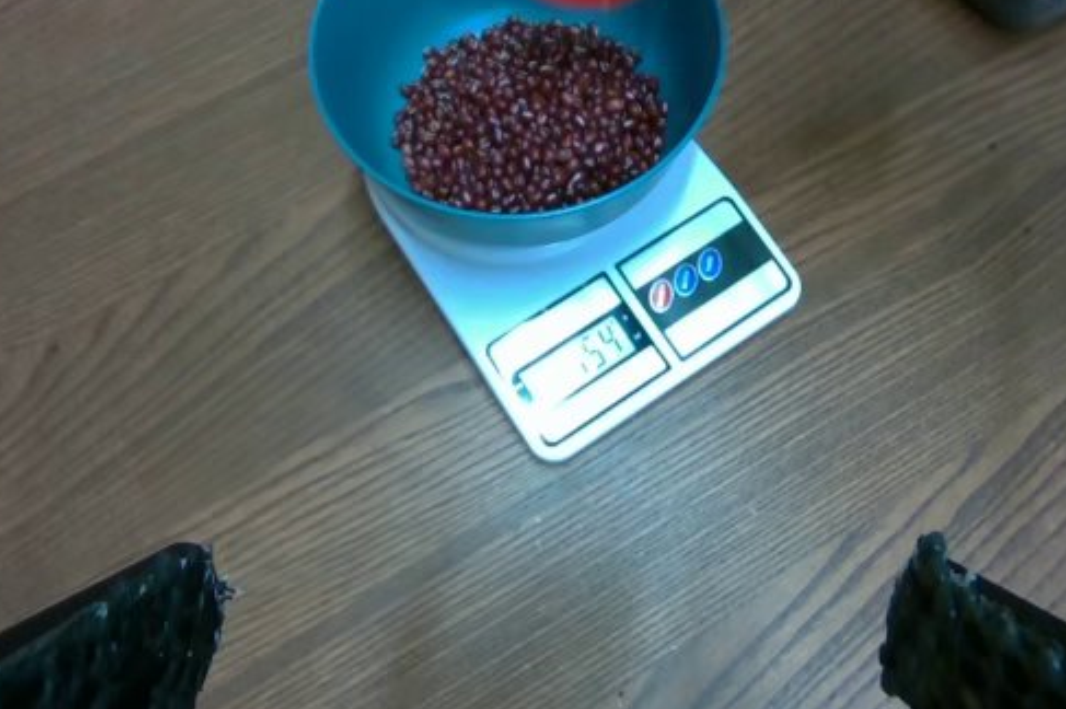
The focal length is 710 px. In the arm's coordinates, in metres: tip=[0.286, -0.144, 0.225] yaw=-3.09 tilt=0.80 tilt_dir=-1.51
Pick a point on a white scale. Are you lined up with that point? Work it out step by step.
White scale: at (589, 318)
Where the gripper would land, going straight down: (569, 588)
Error right in the image ≈ 0.009 m
Error up in the image ≈ 0.120 m
Image right, in the arm's axes = (cos(yaw), sin(yaw)) = (cos(-3.09), sin(-3.09)) = (-0.999, -0.052)
Image up, in the arm's axes = (-sin(yaw), cos(yaw)) = (0.052, -0.999)
Move = error right × image right + error up × image up = 0.009 × (-0.999, -0.052) + 0.120 × (0.052, -0.999) = (-0.003, -0.120) m
New position = tip + move = (0.286, -0.144) + (-0.003, -0.120) = (0.283, -0.264) m
Length of the move = √((-0.003)² + (-0.120)²) = 0.120 m
Lined up (within 0.02 m)? 0.120 ≥ 0.02, so no
